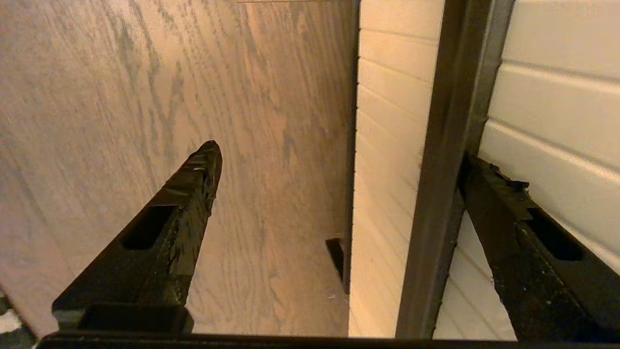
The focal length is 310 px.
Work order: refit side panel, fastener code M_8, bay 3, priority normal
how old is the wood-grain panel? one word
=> Unknown
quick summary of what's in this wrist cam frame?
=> Two black gripper fingers are in front of a brown wood-grain surface and pale grooved panels with a dark strip running between them.
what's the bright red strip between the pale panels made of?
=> The strip is dark brown or black, not red; material unclear.
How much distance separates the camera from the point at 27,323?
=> Somewhere near 428mm.
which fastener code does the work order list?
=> M_8
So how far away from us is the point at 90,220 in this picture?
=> I'd say 386mm.
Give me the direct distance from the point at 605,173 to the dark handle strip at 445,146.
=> They're about 53mm apart.
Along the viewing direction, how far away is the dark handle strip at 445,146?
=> I'd estimate 130mm.
